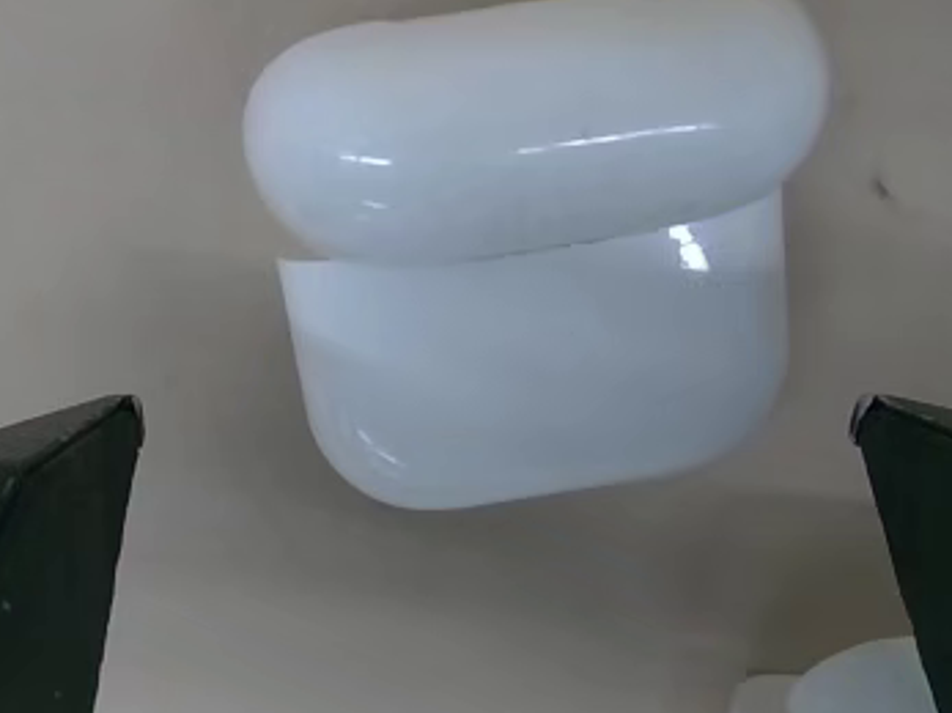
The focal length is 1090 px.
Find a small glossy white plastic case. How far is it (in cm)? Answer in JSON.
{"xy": [533, 190], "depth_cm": 8.5}
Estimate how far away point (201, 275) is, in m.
0.109
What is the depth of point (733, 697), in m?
0.122
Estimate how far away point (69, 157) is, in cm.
10.7
